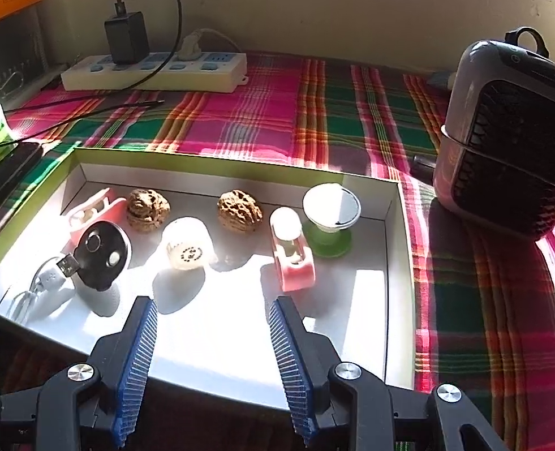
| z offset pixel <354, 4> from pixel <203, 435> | 0.263 meters. |
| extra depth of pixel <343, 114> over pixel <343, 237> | 0.135 meters. |
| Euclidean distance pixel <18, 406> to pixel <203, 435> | 0.103 meters. |
